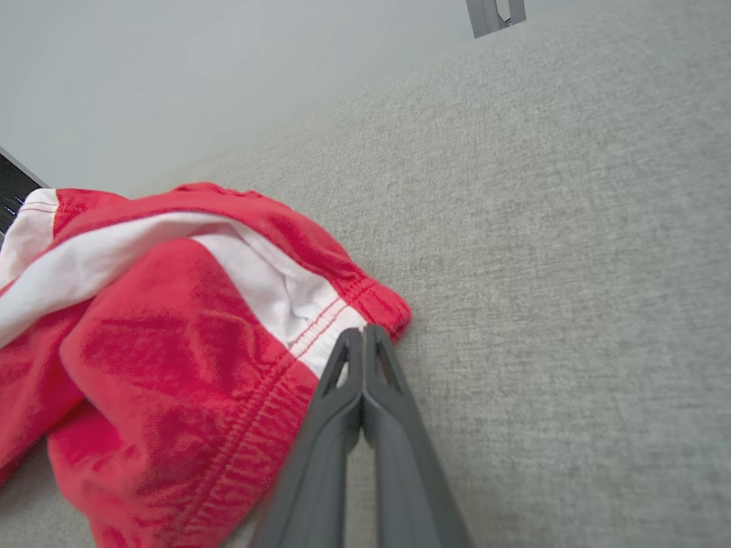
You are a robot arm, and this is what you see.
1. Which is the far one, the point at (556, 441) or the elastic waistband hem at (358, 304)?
The elastic waistband hem at (358, 304) lies farther out.
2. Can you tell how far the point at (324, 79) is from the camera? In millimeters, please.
It's roughly 595 mm from the lens.
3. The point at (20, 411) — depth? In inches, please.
Estimated at 4.6 in.
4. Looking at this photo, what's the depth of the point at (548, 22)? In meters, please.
Around 0.226 m.
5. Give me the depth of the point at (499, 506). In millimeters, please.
Roughly 77 mm.
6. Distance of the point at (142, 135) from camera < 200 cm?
yes
